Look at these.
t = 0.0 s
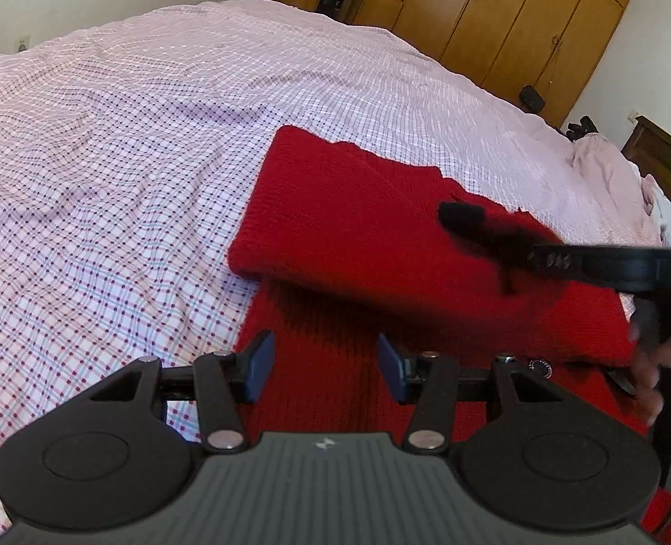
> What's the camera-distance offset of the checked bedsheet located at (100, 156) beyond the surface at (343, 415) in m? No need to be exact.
0.06 m
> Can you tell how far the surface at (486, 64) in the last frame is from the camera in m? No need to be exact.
2.13 m
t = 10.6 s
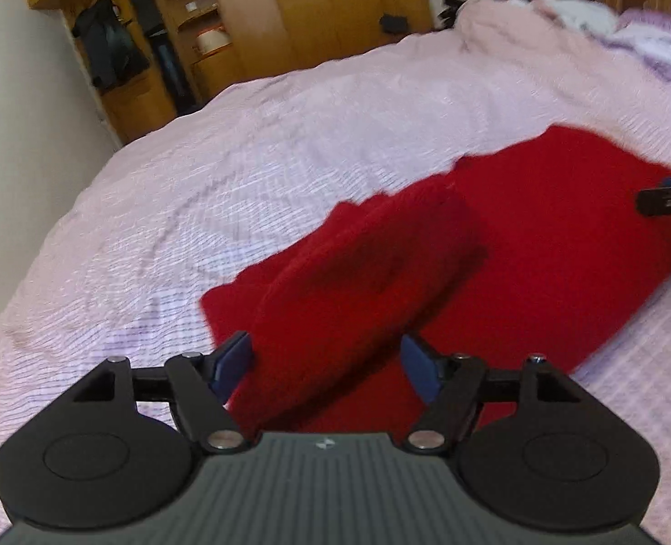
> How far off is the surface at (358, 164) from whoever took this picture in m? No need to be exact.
0.44 m
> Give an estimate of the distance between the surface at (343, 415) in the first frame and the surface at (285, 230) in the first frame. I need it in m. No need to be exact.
0.12 m
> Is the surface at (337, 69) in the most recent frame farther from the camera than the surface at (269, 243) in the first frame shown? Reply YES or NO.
YES
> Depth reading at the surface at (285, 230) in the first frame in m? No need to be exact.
0.21 m
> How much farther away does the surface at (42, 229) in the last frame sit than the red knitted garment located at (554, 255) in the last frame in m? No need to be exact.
1.41 m
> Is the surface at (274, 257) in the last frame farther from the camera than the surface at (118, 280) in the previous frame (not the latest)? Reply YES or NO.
YES
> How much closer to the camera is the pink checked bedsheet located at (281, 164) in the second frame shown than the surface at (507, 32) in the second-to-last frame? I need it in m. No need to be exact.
1.39 m
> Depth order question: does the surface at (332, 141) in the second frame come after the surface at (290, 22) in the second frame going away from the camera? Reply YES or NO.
NO
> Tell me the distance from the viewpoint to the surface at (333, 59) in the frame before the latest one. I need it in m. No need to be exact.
0.63 m
